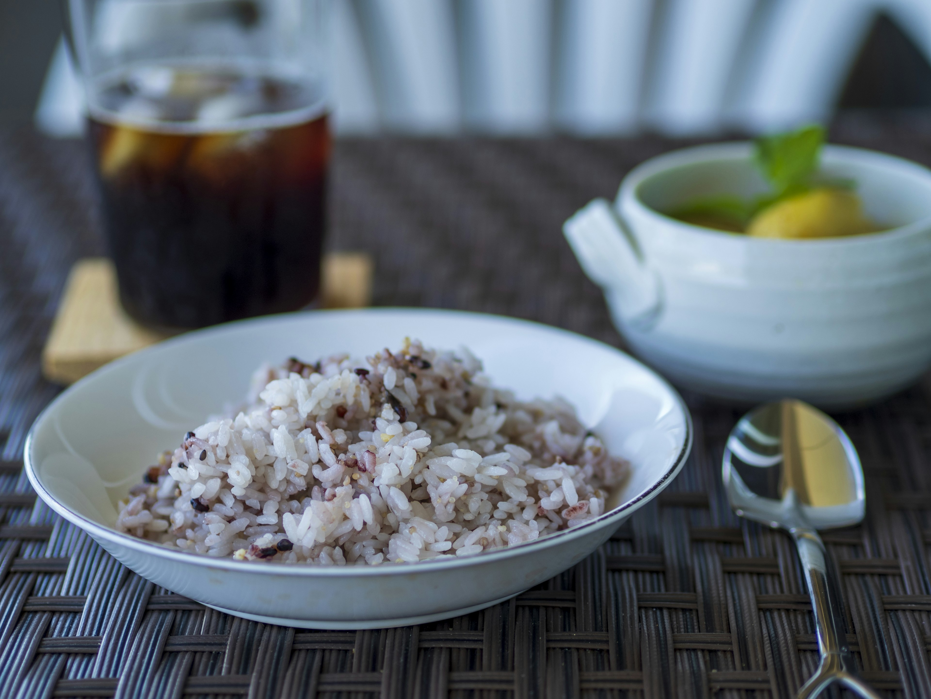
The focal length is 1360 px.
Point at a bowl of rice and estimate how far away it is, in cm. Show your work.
Pixel: (360, 463)
Opposite edges: (30, 477), (686, 449)
Size in pixels = sqrt((686 - 30)^2 + (477 - 449)^2) = 657 px
True size ≈ 17.7 cm
Depth = focal length * true size / size in pixels = 1360 * 17.7 / 657 = 36.6 cm
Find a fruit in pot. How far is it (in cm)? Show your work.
Pixel: (812, 216)
Opposite edges: (750, 223), (862, 211)
Size in pixels = sqrt((862 - 750)^2 + (223 - 211)^2) = 113 px
True size ≈ 3.7 cm
Depth = focal length * true size / size in pixels = 1360 * 3.7 / 113 = 44.5 cm
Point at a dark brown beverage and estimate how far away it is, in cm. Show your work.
Pixel: (210, 193)
Opposite edges: (188, 68), (235, 318)
Size in pixels = sqrt((235 - 188)^2 + (318 - 68)^2) = 254 px
True size ≈ 8.7 cm
Depth = focal length * true size / size in pixels = 1360 * 8.7 / 254 = 46.6 cm
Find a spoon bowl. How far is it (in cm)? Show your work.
Pixel: (792, 467)
Opposite edges: (729, 437), (865, 501)
Size in pixels = sqrt((865 - 729)^2 + (501 - 437)^2) = 150 px
True size ≈ 4.5 cm
Depth = focal length * true size / size in pixels = 1360 * 4.5 / 150 = 40.8 cm
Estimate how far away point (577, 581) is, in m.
0.37
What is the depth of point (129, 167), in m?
0.45
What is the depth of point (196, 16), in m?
0.48
